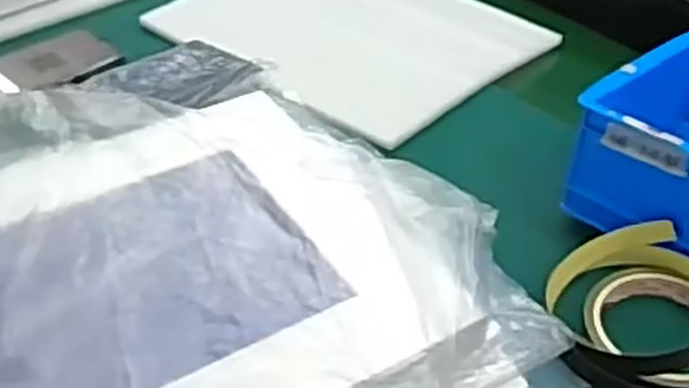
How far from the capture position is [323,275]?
0.503 meters

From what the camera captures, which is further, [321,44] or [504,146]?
[321,44]

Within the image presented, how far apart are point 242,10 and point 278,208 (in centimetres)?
37.5

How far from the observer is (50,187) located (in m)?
0.555

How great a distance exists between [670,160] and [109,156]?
340 millimetres

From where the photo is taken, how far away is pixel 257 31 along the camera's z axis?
32.81 inches

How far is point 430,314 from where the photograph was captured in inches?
18.59

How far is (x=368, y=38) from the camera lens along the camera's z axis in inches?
32.50

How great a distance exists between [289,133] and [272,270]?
0.122 meters

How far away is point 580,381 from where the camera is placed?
516 millimetres

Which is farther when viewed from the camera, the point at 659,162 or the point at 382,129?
the point at 382,129

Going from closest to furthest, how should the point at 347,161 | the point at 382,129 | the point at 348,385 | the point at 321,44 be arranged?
the point at 348,385 < the point at 347,161 < the point at 382,129 < the point at 321,44

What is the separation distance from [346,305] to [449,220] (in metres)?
0.081

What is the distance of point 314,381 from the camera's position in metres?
0.445

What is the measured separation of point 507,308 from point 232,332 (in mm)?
146

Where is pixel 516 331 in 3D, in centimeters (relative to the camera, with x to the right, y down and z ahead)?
(9.3, 7.4, 50.1)

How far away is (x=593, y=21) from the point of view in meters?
0.858

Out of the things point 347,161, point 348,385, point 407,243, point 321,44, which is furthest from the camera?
point 321,44

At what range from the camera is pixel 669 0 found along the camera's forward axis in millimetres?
781

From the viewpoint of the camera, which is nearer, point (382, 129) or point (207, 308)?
point (207, 308)

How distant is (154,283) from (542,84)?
42.6cm

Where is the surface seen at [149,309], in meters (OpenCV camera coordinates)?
(-0.099, 0.058, 0.486)

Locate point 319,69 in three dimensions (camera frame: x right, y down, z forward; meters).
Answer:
(-0.021, -0.106, 0.783)
